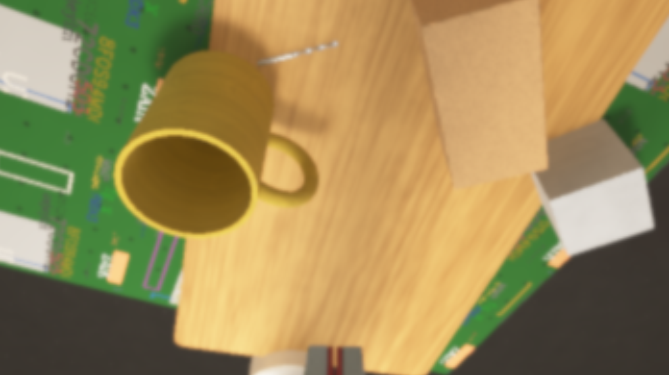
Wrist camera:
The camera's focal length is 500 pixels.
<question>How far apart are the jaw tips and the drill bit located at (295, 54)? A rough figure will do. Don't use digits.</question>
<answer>nine inches</answer>
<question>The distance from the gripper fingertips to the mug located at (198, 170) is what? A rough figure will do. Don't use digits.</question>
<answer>nine inches</answer>
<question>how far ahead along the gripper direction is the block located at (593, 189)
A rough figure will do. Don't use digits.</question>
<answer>seven inches</answer>
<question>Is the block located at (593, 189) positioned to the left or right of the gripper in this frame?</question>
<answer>right</answer>
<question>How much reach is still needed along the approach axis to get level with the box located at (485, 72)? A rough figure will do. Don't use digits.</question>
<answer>seven inches</answer>
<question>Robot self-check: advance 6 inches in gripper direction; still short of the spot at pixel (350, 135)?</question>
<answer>yep</answer>
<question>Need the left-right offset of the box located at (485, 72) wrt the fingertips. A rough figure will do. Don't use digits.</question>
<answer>three inches right</answer>
